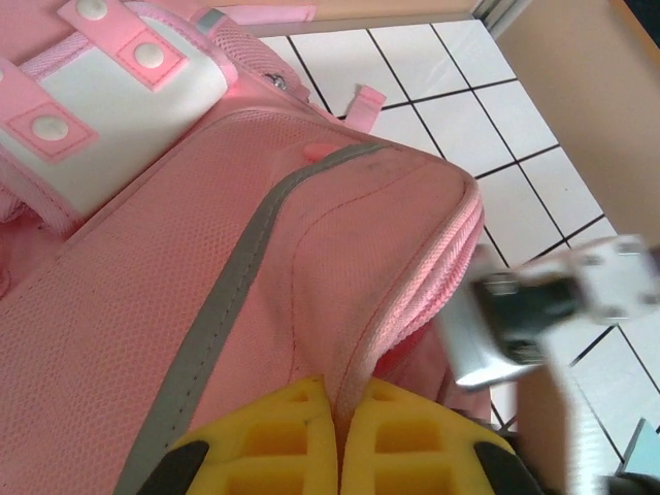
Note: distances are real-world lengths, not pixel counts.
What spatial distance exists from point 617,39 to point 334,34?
340 millimetres

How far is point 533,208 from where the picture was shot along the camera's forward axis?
0.437 m

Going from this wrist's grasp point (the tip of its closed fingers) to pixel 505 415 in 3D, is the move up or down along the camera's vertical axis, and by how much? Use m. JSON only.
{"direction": "down", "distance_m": 0.100}

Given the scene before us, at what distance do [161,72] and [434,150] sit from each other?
286 mm

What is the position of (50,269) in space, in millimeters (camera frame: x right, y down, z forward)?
(-111, 8, 162)

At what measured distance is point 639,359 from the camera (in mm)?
419

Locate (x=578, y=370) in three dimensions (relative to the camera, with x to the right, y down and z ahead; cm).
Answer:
(23.5, 11.4, 38.0)

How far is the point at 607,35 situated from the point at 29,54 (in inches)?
22.82

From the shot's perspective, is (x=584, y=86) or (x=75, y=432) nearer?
(x=75, y=432)

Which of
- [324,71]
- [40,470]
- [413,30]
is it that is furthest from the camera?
[413,30]

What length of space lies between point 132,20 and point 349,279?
0.595 feet

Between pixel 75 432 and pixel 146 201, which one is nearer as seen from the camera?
pixel 75 432

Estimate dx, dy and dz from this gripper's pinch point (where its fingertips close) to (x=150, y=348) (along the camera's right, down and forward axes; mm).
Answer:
(-66, 2, 54)

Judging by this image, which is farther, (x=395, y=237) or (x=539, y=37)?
(x=539, y=37)

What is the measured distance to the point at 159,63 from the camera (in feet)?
0.629

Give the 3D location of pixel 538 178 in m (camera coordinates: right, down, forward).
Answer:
(0.239, -0.081, 0.460)

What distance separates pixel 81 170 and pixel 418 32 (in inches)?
16.63

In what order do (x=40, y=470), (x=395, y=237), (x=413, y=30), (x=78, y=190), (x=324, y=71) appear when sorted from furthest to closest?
(x=413, y=30) > (x=324, y=71) > (x=78, y=190) > (x=40, y=470) > (x=395, y=237)

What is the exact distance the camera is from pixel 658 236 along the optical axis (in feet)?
1.607

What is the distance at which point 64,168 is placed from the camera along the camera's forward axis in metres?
0.167

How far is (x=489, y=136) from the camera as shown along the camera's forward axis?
45.1 cm

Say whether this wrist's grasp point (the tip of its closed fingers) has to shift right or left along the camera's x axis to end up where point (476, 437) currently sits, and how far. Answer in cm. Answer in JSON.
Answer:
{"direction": "right", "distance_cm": 2.3}

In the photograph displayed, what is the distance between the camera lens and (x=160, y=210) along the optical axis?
0.174m

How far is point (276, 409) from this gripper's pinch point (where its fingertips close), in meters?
0.023

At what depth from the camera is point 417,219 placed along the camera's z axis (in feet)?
0.340

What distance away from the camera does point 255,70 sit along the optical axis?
229 millimetres
